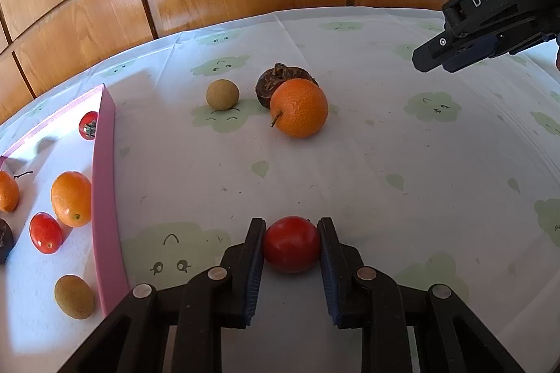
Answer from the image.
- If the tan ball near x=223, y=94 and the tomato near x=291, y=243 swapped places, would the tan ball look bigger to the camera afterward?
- Yes
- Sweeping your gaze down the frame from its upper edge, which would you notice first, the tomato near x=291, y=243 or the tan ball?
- The tan ball
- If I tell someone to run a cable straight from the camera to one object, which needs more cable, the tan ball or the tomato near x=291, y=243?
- The tan ball
